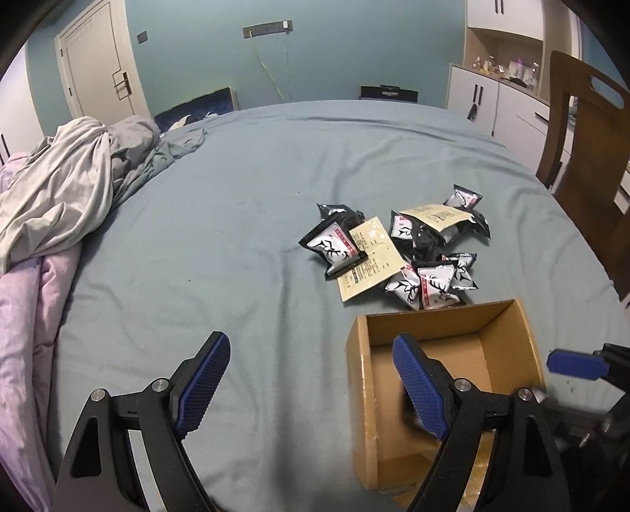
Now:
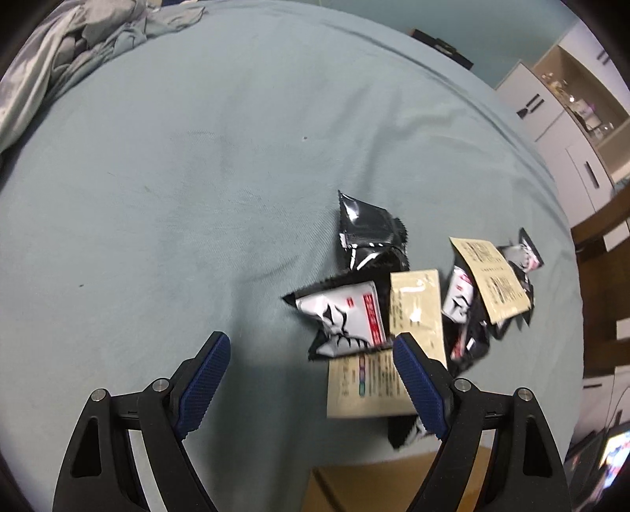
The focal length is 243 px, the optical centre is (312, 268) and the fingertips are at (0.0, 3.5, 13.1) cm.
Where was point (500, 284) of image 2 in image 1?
[439, 214]
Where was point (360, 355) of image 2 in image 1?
[351, 268]
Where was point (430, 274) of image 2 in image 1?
[374, 220]
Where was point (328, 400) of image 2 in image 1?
[341, 293]
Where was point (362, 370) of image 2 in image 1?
[354, 273]
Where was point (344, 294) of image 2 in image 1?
[326, 233]
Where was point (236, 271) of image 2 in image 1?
[279, 249]
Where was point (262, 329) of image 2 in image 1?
[297, 269]
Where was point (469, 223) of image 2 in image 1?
[411, 199]
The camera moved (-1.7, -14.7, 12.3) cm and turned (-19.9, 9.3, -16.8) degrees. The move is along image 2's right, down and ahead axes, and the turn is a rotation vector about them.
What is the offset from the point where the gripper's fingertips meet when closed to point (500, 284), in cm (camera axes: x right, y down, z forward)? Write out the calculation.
Match in image 1: (439, 214)
Lens distortion: large, but it mostly cancels out here
Corrected for the turn = (439, 214) rotated by (19.9, -9.3, 16.8) degrees = (427, 161)
Parallax in y = 161 - 284 = -123 px
Pixels from centre = 161 - 268 = -107 px
Depth = (focal length · move down - pixels from centre · move ahead) / parallax = (243 · (-14.7) - (-107) · 12.3) / (-123) = (-3572.1 - (-1316.1)) / (-123) = -2256 / (-123) = 18.3 cm
Right of the camera ≈ 18.2 cm
Down from the camera ≈ 1.6 cm
From the fingertips = (right, down, depth) - fingertips = (18.2, 1.6, 18.3) - (0.0, 3.5, 13.1) = (18.2, -1.9, 5.2) cm
Would closing now pinch that exact spot? no
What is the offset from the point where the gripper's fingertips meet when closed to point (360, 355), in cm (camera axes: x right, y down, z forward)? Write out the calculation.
Match in image 1: (351, 268)
Lens distortion: small
Corrected for the turn = (351, 268) rotated by (19.9, -9.3, 16.8) degrees = (324, 188)
Parallax in y = 188 - 355 = -167 px
Pixels from centre = 188 - 268 = -80 px
Depth = (focal length · move down - pixels from centre · move ahead) / parallax = (243 · (-14.7) - (-80) · 12.3) / (-167) = (-3572.1 - (-984)) / (-167) = -2588.1 / (-167) = 15.5 cm
Right of the camera ≈ 3.2 cm
Down from the camera ≈ 5.8 cm
From the fingertips = (right, down, depth) - fingertips = (3.2, 5.8, 15.5) - (0.0, 3.5, 13.1) = (3.2, 2.3, 2.4) cm
Would closing now pinch that exact spot? no
